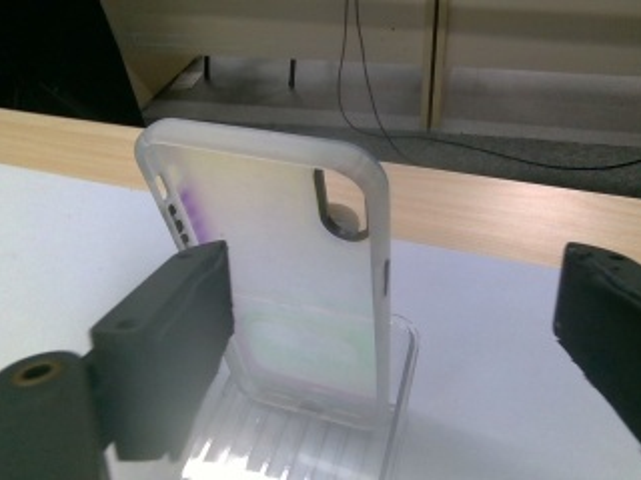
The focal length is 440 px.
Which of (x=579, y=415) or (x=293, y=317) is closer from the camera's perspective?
(x=293, y=317)

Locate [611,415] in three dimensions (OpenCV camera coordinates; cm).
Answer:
(13.4, 8.1, 18.8)

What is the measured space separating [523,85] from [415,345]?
1.696m

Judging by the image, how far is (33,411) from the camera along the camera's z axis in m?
0.057

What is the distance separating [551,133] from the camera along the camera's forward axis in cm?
142.1

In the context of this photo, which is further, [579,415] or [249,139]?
[579,415]

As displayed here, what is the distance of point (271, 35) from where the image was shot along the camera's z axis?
1346mm

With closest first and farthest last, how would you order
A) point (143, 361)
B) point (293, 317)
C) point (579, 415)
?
1. point (143, 361)
2. point (293, 317)
3. point (579, 415)

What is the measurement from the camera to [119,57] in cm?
120.9

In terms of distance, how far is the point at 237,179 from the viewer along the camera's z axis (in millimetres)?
123

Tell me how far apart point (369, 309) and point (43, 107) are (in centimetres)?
154.3

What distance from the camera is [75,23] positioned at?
1119 millimetres

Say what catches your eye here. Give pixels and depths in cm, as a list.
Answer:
- translucent phone case [283,271]: 14.9 cm

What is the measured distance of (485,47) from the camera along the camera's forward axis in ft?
3.936

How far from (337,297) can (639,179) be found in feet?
4.833

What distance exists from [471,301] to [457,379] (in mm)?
48

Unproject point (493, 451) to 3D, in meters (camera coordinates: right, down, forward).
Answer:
(0.077, 0.094, 0.186)

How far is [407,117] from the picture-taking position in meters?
1.526
